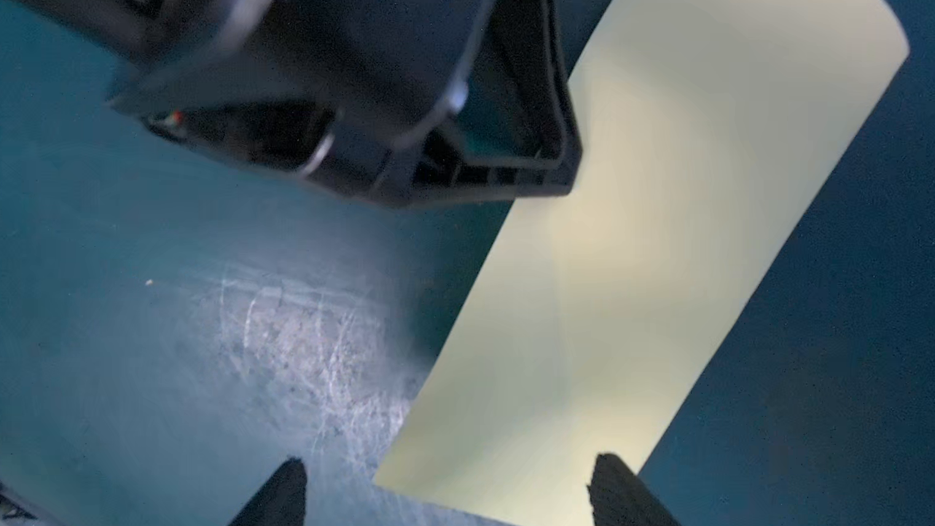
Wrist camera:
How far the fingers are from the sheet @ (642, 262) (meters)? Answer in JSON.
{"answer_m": 0.108}
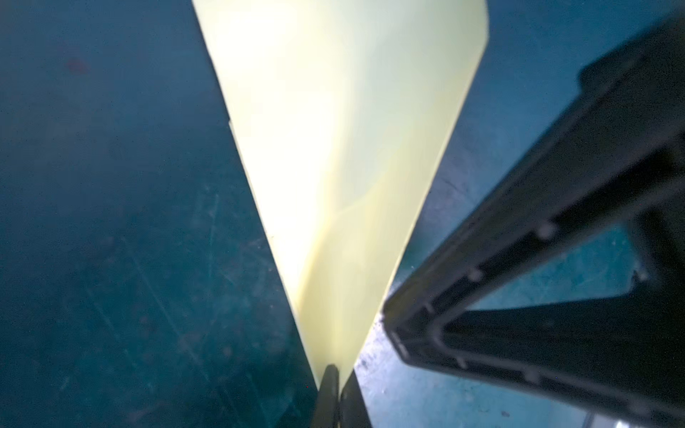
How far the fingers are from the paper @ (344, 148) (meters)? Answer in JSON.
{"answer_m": 0.085}
